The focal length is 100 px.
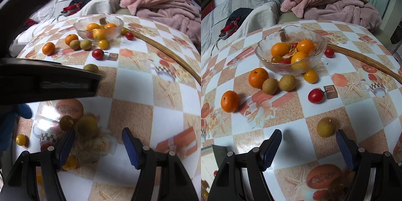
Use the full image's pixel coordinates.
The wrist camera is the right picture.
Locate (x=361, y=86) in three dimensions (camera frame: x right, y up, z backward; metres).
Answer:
(0.114, 0.030, -0.157)

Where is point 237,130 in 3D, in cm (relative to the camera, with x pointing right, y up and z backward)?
(-11.0, -4.9, -13.1)

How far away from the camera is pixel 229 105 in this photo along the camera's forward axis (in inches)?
4.88

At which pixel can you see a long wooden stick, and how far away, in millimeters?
(369,61), 176 millimeters

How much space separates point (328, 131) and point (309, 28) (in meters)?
0.31

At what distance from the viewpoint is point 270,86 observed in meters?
0.14

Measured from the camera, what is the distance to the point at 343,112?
0.451 ft

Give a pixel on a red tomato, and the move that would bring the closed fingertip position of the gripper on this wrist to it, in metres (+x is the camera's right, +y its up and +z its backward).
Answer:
(315,95), offset (0.010, 0.048, -0.003)

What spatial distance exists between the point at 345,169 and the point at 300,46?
0.730 feet

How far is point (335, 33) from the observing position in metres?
0.24

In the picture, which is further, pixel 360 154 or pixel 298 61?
pixel 298 61

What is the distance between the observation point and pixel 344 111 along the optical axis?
0.453 ft

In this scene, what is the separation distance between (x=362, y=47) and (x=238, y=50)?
382mm

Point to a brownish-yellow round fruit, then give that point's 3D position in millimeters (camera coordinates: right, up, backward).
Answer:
[326, 127], at (30, -32, -109)

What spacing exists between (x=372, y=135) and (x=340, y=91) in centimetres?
9.4

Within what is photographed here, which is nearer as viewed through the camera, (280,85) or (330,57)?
(280,85)

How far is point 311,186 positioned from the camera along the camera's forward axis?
9.4 cm

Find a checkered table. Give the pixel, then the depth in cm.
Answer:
(362, 111), 13.7 cm

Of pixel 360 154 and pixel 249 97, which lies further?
pixel 249 97

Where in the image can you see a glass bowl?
(320, 46)

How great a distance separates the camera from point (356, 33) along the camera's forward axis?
0.25 m

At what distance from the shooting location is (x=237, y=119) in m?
0.14
